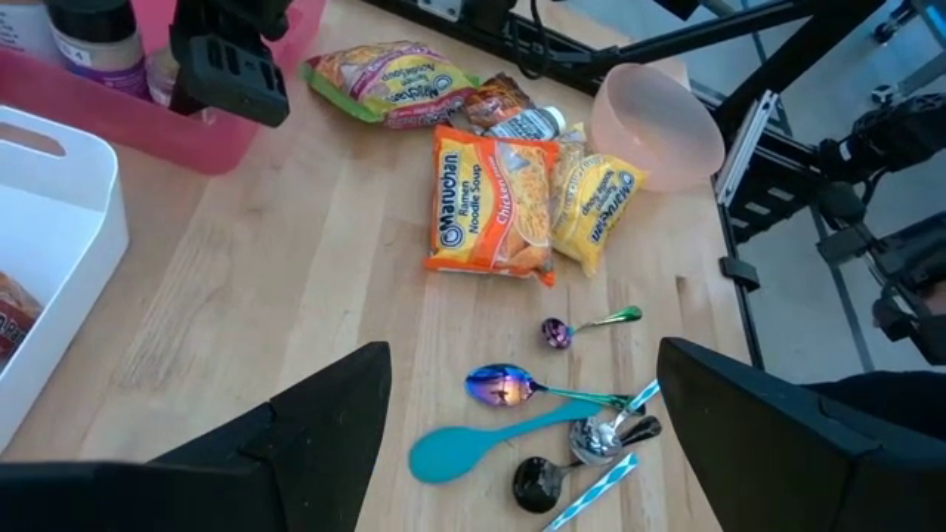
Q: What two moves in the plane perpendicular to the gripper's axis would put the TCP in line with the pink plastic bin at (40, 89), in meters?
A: It's 0.308 meters left and 0.062 meters up.
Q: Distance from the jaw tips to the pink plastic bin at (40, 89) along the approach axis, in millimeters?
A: Something like 248 millimeters.
